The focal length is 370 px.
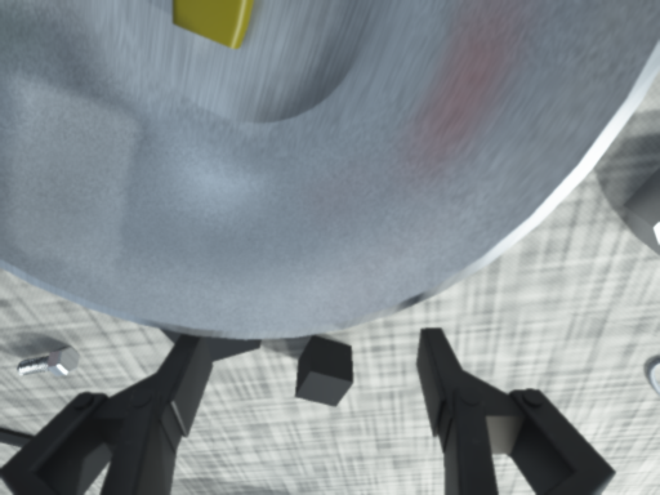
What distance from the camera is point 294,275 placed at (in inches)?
4.66

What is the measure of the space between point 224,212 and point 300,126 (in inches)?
1.51

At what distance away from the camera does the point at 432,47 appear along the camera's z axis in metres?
0.103

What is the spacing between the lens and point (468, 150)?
0.333 ft

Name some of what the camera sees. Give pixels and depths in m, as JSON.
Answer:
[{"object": "block", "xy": [324, 371], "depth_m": 0.170}, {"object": "bolt", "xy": [52, 362], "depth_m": 0.182}]

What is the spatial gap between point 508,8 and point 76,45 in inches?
4.58

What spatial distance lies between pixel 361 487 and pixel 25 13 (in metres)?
0.329

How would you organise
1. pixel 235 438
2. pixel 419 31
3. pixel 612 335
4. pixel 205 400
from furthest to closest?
pixel 235 438 > pixel 205 400 > pixel 612 335 > pixel 419 31

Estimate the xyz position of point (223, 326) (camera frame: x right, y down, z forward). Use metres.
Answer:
(-0.032, 0.024, 0.110)

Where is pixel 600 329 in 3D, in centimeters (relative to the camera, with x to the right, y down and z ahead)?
(13.5, 4.1, 18.3)

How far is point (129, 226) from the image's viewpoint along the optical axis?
0.115 m

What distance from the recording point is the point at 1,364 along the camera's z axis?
0.656 ft

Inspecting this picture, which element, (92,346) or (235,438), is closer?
(92,346)

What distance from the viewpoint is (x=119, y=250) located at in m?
0.112

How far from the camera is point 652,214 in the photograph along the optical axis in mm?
131

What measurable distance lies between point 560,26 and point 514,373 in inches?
6.99

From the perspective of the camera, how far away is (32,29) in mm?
98

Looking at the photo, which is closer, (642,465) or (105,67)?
(105,67)
